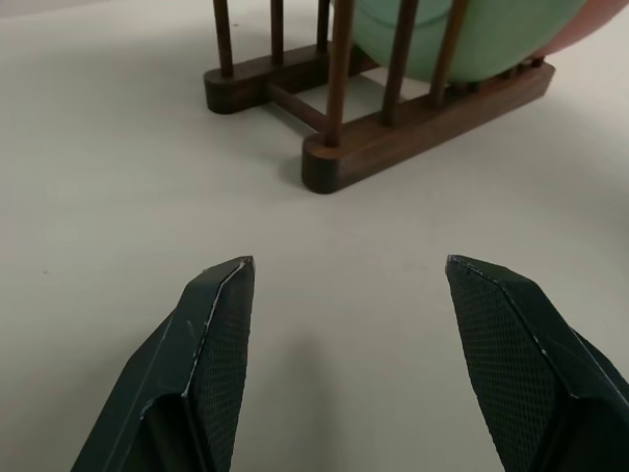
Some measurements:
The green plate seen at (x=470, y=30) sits 8 inches from the camera.
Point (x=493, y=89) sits 10 inches from the camera.
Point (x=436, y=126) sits 9 inches from the camera.
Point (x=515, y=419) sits 3 inches from the camera.
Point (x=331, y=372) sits 5 inches from the camera.
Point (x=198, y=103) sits 10 inches from the camera.
